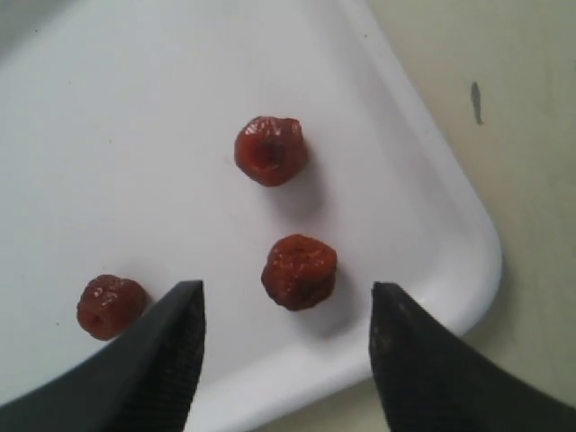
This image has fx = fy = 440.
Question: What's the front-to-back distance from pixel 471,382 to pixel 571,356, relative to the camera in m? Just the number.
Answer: 0.08

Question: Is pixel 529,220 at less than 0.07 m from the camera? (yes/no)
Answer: No

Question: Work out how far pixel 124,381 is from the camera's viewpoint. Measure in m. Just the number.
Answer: 0.07

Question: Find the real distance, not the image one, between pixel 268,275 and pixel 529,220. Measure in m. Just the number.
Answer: 0.09

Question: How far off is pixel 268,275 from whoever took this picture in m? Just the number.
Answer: 0.15

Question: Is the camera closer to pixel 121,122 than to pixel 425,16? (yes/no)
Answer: No

